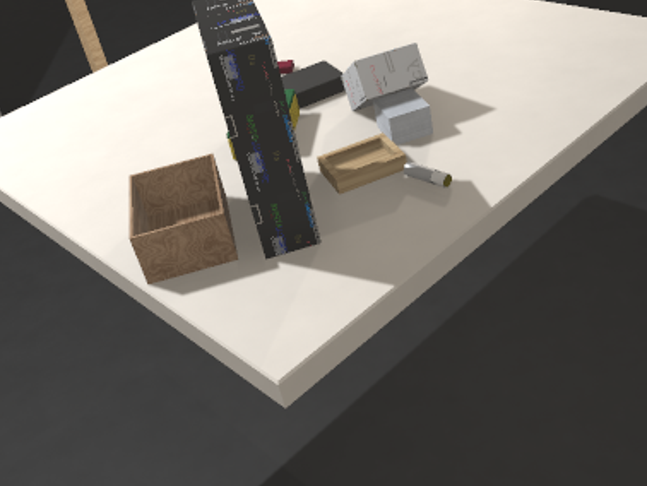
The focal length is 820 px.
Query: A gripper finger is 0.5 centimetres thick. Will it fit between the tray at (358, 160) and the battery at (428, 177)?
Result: yes
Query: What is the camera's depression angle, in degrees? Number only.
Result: 36
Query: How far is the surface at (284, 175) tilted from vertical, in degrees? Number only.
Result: 0
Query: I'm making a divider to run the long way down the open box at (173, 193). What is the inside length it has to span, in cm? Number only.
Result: 11.0
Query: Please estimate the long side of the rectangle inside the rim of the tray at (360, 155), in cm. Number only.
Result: 6.3
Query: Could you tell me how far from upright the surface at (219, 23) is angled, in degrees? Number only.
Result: 90
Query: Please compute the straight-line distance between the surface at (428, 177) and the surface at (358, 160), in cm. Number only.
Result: 9.0
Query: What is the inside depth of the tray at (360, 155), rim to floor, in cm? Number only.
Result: 1.1
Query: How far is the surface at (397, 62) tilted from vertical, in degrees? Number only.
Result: 33
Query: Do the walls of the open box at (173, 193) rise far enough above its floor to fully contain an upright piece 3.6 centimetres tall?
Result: yes
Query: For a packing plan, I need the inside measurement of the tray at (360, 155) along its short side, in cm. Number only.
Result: 4.2
